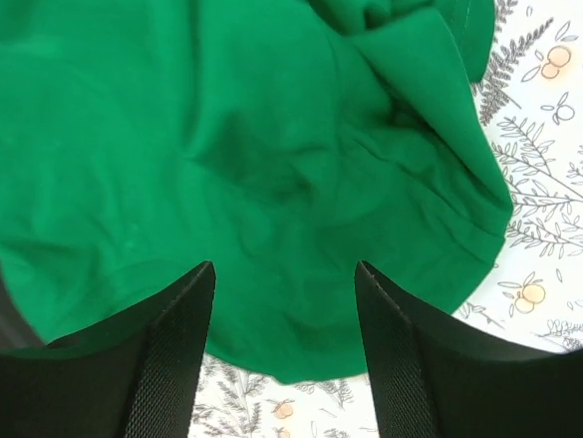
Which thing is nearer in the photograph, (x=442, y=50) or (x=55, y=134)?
(x=442, y=50)

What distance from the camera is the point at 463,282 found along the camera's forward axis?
195mm

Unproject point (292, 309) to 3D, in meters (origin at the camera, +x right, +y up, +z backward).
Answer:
(0.001, -0.054, -0.232)

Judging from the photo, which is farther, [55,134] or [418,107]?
[55,134]

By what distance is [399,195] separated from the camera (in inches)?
7.82

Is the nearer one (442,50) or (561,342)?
(442,50)

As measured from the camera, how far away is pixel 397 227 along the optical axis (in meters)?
0.20

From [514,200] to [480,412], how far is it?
0.517ft

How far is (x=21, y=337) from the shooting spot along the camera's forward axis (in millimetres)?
342

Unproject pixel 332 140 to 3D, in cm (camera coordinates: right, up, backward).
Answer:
(2.1, 4.0, -19.9)

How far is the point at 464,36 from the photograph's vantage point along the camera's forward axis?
17.5 centimetres

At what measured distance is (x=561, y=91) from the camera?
17.2 centimetres

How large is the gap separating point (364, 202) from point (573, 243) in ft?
0.32

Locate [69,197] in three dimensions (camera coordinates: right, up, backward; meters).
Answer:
(-0.152, 0.015, -0.264)

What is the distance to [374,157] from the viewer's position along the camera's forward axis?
195 millimetres

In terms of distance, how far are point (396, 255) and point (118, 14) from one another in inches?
8.51

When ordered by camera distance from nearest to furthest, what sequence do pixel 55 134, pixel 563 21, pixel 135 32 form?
1. pixel 563 21
2. pixel 135 32
3. pixel 55 134

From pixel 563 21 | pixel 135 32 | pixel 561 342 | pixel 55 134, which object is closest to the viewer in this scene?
pixel 563 21

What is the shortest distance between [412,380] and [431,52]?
0.14m

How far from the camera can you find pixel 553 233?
0.18 m

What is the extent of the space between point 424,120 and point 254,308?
144 mm

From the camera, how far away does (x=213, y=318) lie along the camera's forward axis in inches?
9.67

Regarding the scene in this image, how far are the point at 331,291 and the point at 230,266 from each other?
65 mm
